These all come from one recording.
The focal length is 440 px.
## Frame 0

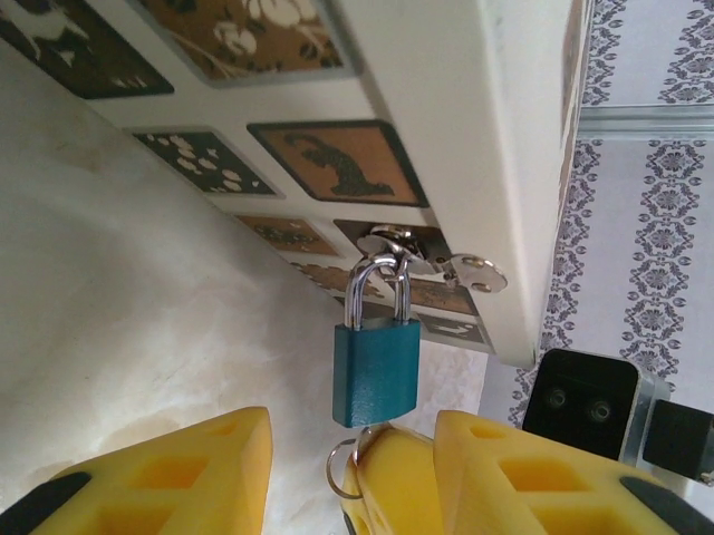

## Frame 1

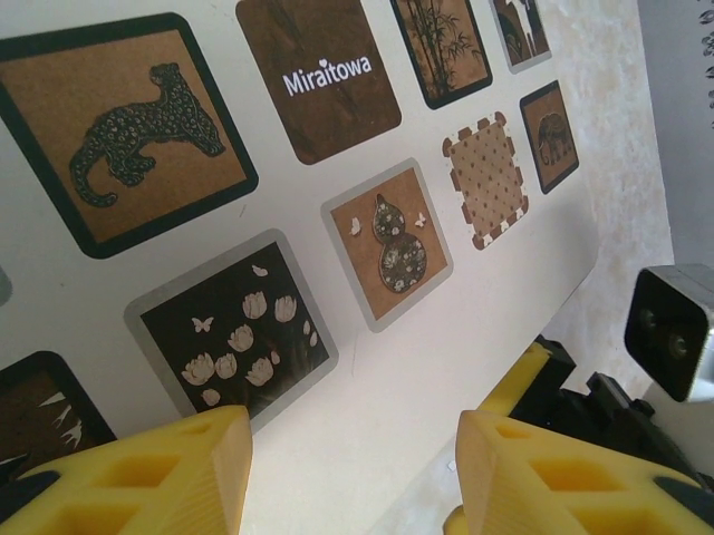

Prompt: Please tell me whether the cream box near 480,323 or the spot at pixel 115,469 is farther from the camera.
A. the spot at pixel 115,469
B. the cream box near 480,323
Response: B. the cream box near 480,323

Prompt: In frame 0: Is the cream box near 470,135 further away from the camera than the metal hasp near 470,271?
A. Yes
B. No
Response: B. No

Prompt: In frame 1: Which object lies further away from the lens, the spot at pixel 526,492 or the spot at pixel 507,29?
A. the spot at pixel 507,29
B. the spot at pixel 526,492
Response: A. the spot at pixel 507,29

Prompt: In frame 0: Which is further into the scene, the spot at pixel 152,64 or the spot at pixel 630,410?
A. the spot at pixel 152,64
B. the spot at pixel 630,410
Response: B. the spot at pixel 630,410

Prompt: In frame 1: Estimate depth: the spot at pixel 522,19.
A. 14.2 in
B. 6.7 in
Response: B. 6.7 in

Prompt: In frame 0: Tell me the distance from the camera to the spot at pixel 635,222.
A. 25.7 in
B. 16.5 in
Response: A. 25.7 in

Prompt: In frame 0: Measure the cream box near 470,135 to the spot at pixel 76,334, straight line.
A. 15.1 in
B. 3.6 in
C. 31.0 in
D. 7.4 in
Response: B. 3.6 in

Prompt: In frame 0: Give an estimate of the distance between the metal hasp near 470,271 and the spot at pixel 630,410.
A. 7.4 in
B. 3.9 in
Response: B. 3.9 in

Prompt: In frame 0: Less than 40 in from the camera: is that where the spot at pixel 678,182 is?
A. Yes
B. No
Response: A. Yes

